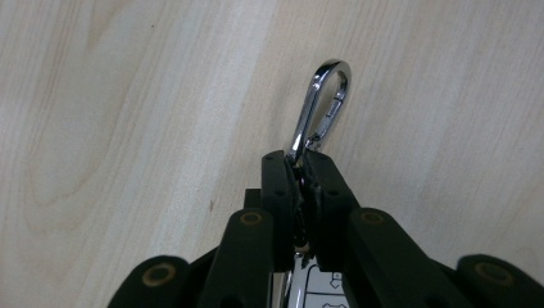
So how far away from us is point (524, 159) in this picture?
10.8 centimeters
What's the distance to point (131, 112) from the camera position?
11.5 centimeters
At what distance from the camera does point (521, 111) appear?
10.7 centimeters
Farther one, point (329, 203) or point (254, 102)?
point (254, 102)
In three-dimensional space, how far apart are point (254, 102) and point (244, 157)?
2.3 centimeters
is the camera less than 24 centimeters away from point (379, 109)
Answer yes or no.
yes
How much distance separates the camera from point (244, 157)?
11.5 centimeters
